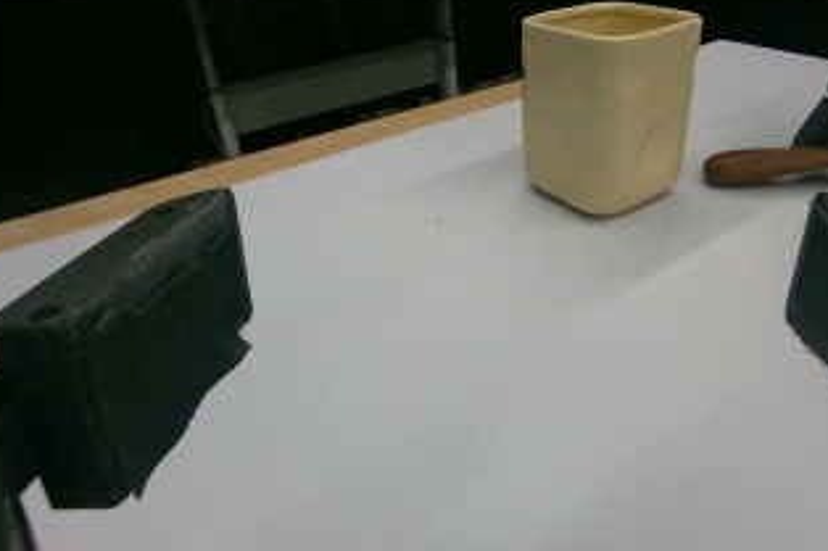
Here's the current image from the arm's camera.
Operator: From which side should air be blown at the cup to move it toward the photo's middle, left or right?
Robot: Right.
Operator: To centre the cup in the frame, would a left or right pan of the camera help?
Robot: Right.
